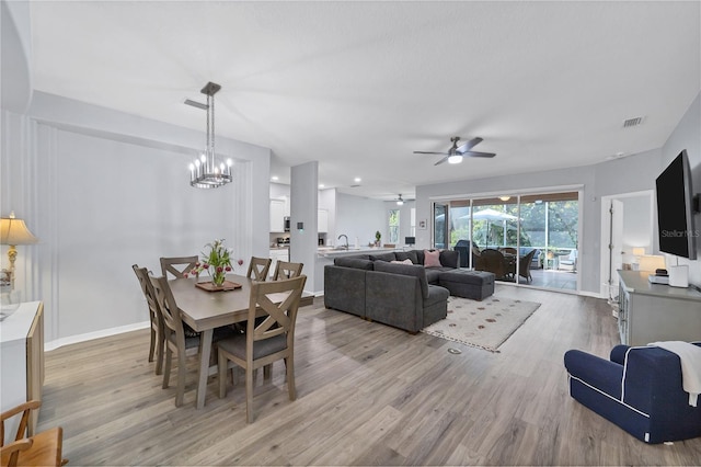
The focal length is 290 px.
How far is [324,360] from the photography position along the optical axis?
9.87ft

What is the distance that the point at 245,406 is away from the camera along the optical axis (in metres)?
2.22

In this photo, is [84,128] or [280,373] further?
[84,128]

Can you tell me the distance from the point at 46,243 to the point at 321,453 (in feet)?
11.9

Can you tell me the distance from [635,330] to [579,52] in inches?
102

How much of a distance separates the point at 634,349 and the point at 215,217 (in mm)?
4884

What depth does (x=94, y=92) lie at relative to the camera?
2994 millimetres

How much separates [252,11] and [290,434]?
2797 mm

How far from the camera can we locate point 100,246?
3.54 meters

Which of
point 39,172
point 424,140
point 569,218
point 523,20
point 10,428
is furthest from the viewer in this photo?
point 569,218

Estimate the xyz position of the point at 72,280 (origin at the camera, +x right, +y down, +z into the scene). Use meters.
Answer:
(-3.25, 0.54, 3.37)

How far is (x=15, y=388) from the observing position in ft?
5.08

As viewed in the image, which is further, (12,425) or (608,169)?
(608,169)

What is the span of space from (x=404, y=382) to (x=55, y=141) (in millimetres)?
4523

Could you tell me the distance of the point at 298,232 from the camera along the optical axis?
6.01 m

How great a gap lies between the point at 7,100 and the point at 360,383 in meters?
3.62

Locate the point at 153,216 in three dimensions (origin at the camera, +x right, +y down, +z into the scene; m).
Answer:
(-2.69, -0.23, 3.93)

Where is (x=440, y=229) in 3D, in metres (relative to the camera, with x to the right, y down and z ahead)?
(2.70, -0.11, 8.59)

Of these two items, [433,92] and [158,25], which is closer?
[158,25]

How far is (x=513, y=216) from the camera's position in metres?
7.29

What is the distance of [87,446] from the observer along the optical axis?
180 centimetres

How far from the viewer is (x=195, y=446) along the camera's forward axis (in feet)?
5.94

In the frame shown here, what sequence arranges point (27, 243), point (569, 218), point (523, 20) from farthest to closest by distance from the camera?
point (569, 218)
point (27, 243)
point (523, 20)
